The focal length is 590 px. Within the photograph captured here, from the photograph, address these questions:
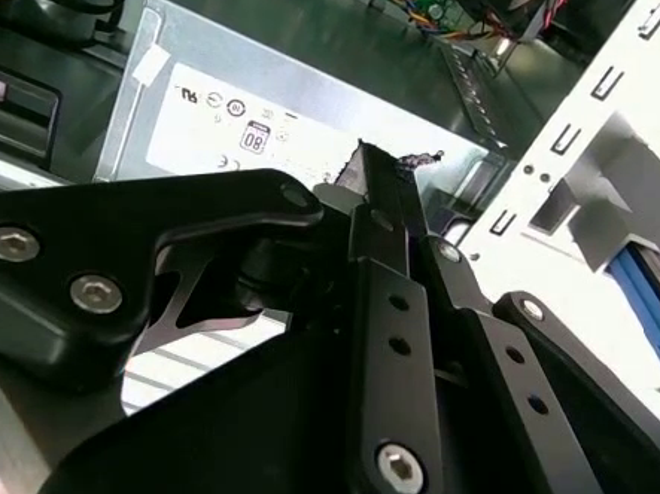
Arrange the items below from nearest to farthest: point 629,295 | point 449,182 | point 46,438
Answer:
point 46,438, point 449,182, point 629,295

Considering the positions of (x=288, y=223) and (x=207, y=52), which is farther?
(x=207, y=52)

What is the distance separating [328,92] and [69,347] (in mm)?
157

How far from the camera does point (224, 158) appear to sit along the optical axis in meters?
0.223

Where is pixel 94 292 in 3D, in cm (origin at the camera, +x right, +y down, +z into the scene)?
(-2.9, 0.5, 7.2)

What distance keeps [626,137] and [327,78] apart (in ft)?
0.833

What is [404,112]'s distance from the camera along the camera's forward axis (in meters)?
0.209

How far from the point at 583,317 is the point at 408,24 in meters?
0.274

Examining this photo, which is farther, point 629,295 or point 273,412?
point 629,295

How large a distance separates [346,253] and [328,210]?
1.5cm

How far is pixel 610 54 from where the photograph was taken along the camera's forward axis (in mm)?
179

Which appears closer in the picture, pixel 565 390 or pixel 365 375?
pixel 365 375

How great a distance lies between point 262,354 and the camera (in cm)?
8.3

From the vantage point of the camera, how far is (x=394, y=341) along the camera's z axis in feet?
0.275

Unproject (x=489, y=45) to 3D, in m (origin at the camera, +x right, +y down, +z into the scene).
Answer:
(0.088, -0.111, 0.318)

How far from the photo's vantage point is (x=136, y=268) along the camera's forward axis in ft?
0.257

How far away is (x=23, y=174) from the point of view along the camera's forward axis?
0.220 metres

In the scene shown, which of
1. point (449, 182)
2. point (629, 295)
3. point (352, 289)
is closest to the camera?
point (352, 289)

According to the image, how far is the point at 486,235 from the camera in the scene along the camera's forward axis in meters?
0.220

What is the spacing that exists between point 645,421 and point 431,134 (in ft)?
0.459

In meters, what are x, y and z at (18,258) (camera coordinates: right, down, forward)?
(-0.038, 0.001, 0.072)

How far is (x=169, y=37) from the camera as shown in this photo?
0.197 m

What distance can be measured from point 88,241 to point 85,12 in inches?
12.21
